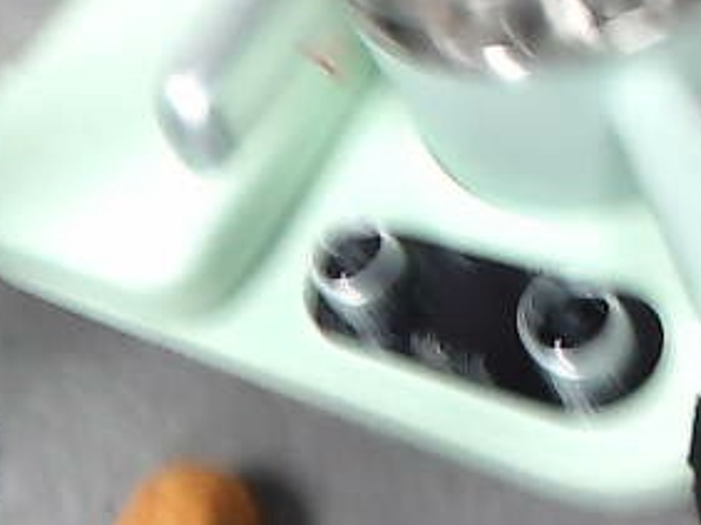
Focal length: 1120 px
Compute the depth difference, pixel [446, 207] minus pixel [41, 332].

-4.8 inches

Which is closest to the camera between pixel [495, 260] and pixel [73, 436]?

pixel [495, 260]

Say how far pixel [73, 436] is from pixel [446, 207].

7.9 inches

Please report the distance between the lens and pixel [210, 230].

16.5 inches

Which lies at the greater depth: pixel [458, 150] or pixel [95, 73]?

pixel [95, 73]

